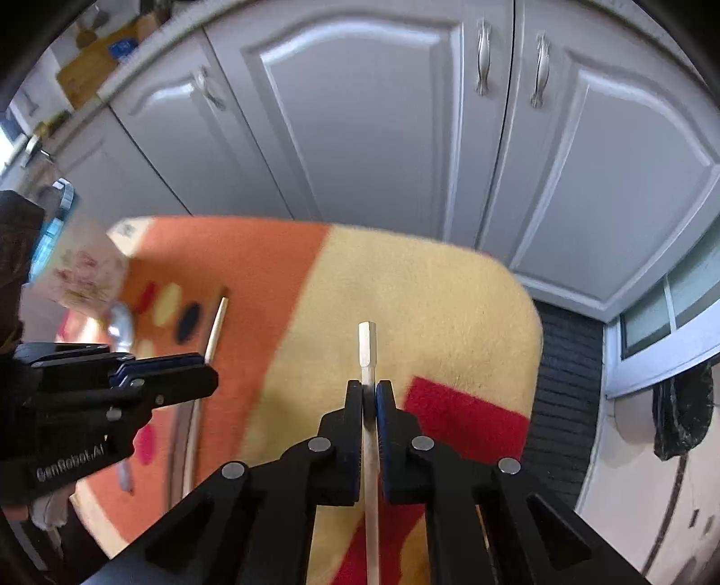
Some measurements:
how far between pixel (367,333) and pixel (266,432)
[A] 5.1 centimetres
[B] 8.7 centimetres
B
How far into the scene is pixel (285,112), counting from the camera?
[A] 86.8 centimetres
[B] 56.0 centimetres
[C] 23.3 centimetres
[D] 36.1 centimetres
D
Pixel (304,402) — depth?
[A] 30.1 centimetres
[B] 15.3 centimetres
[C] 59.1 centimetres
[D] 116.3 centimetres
B
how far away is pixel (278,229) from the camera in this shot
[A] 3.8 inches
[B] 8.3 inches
B
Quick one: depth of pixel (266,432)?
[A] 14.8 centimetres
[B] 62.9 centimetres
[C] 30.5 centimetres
A
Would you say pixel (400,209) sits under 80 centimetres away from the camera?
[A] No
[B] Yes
B
